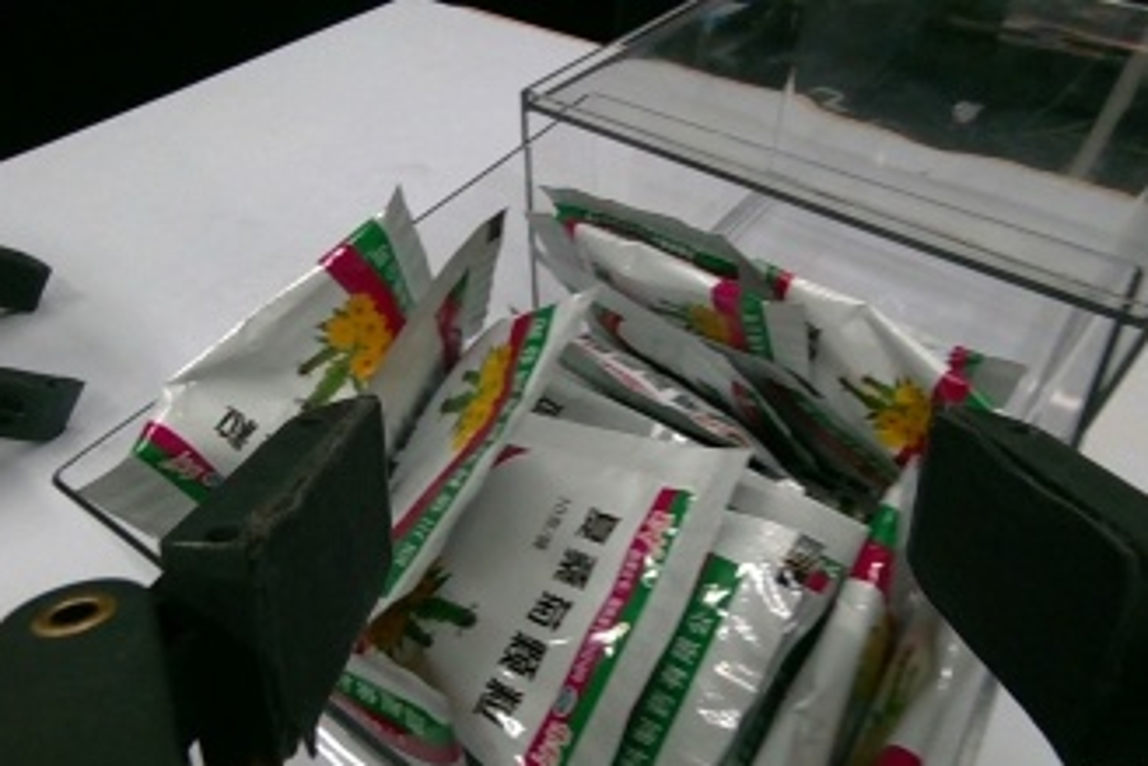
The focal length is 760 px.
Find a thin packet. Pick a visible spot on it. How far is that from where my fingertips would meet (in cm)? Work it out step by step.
Where the fingertips would meet: pixel (646, 463), depth ≈ 11.2 cm
Thin packet: pixel (568, 561), depth ≈ 14.1 cm
Forward = object depth - fingertip depth = 14.1 - 11.2 = 2.9 cm
Right of the fingertips ≈ -1.2 cm
Down from the fingertips ≈ 2.0 cm
Distance = √(forward² + right² + down²) = √(2.9² + (-1.2)² + 2.0²) = 3.7 cm
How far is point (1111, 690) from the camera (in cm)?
6.6
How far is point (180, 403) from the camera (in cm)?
13.8
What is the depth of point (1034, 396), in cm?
17.5
